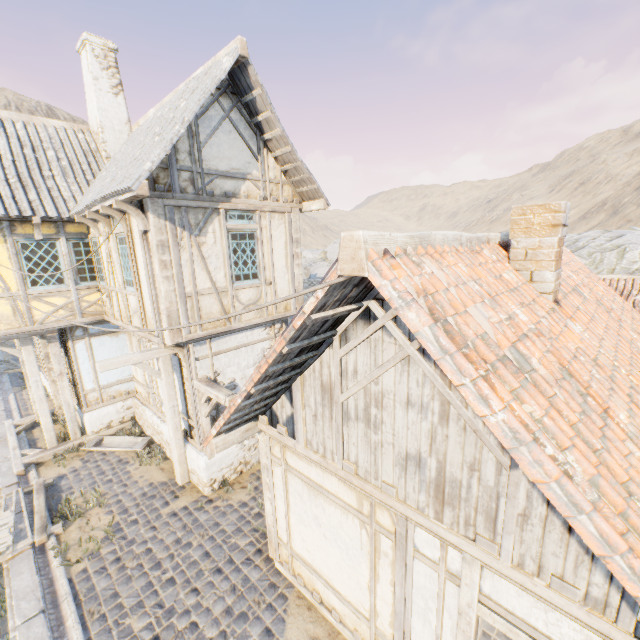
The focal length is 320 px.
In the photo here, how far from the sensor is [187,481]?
8.48 metres

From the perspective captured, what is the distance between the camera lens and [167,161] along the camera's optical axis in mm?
6512

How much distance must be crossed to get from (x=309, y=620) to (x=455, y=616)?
2.89m

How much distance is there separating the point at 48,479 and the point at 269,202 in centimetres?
944

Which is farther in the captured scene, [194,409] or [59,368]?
[59,368]

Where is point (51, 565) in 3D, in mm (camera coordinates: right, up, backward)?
(-5316, -4861, -6336)

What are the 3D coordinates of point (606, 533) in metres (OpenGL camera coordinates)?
(1.50, -1.12, -1.68)

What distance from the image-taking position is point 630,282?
1068 centimetres

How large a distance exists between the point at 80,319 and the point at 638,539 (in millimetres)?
11730

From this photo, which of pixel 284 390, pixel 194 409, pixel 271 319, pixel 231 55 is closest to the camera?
pixel 284 390

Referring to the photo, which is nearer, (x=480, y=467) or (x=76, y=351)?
(x=480, y=467)

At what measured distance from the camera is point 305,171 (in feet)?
27.1

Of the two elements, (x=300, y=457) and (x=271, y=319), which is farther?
(x=271, y=319)

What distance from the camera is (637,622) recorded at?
90.2 inches

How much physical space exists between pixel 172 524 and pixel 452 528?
660 centimetres

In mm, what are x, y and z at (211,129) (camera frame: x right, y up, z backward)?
(-2400, 4214, -7078)

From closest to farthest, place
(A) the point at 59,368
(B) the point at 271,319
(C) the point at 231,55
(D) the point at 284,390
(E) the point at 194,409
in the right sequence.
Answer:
(D) the point at 284,390
(C) the point at 231,55
(E) the point at 194,409
(B) the point at 271,319
(A) the point at 59,368

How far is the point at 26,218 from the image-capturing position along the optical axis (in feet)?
26.8

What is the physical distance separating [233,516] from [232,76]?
9908 millimetres

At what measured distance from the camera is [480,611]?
3293 mm

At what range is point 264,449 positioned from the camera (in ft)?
18.8

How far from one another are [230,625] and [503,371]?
6.17m

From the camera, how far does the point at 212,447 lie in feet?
16.2
